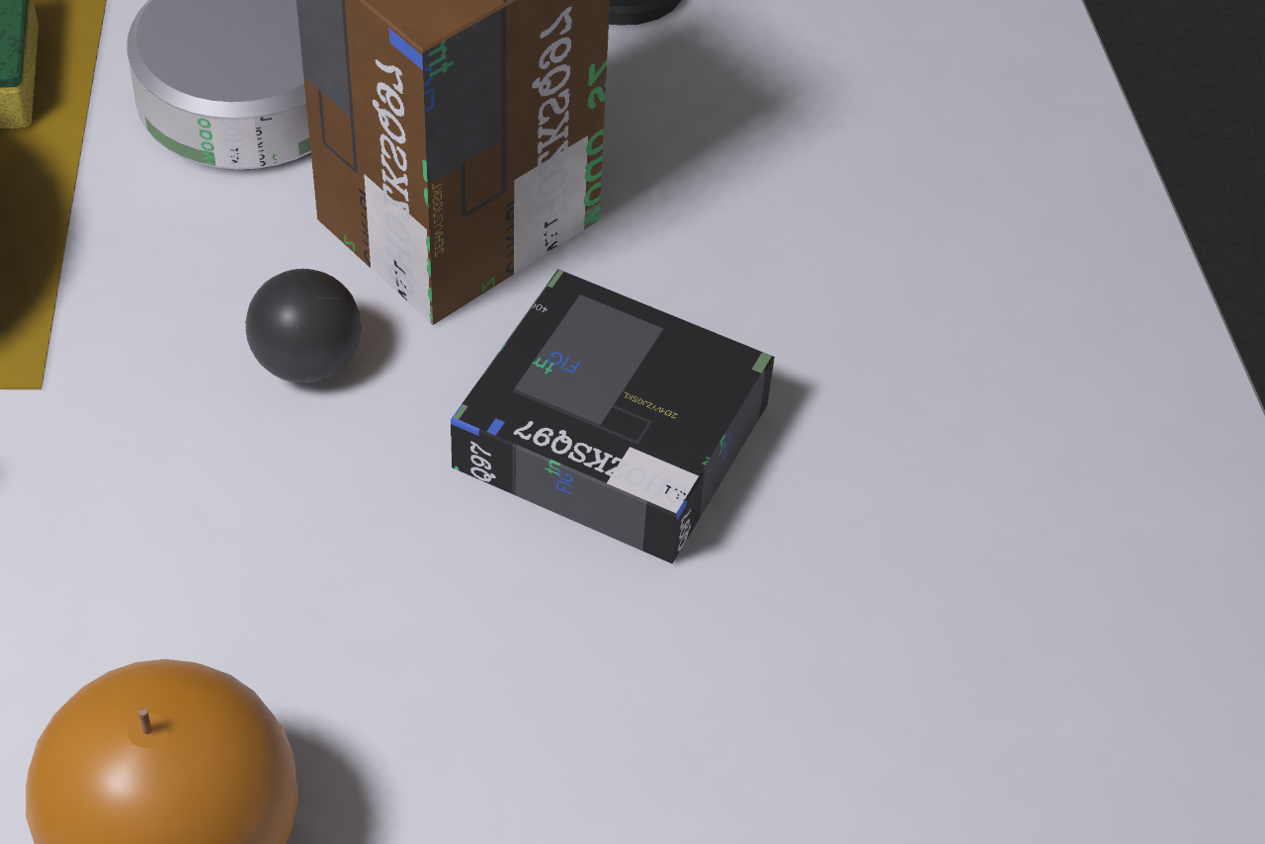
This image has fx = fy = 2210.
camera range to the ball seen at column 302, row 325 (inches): 29.5
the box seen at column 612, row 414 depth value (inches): 29.1
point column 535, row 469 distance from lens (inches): 28.9
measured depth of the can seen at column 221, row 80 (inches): 32.3
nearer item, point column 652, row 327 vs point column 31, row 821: point column 31, row 821
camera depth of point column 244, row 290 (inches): 31.6
